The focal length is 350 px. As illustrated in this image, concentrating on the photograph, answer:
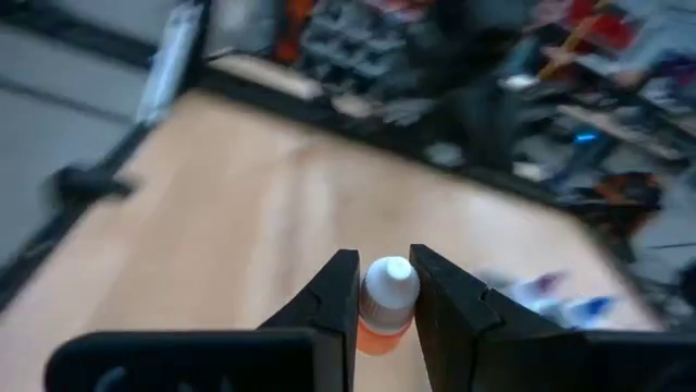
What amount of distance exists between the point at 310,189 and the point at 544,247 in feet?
1.214

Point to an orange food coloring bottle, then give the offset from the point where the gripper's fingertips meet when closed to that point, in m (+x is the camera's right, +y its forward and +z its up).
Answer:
(386, 305), offset (-0.002, -0.022, -0.008)

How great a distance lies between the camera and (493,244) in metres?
0.481

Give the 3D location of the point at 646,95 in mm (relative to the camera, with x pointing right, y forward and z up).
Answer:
(2792, 3301, 962)

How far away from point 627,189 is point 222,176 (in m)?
2.978

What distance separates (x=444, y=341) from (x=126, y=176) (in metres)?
0.337

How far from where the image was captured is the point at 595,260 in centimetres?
56.4

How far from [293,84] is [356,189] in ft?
0.755

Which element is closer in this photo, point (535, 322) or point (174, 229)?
point (535, 322)

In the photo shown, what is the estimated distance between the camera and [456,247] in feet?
1.454

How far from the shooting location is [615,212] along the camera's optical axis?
247.3 centimetres

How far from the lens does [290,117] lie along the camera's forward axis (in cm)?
52.3

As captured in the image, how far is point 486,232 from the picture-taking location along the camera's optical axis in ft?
1.636

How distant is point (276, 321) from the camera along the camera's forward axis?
0.062 m

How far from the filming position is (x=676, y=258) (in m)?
3.042

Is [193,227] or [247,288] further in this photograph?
[193,227]

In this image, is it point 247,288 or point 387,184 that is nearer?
point 247,288

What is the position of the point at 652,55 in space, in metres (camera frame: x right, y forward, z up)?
(3.002, 3.477, 1.411)
